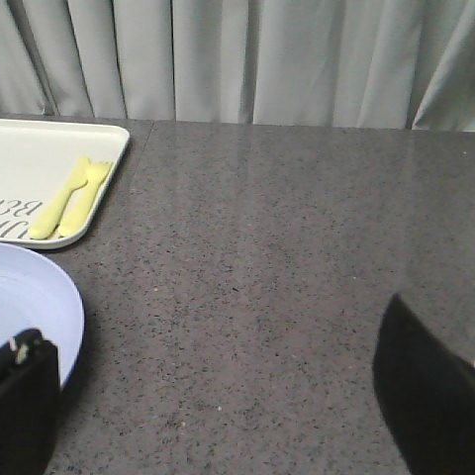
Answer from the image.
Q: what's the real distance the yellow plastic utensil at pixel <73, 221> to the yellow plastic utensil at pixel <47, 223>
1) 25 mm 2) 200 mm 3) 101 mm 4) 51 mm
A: 1)
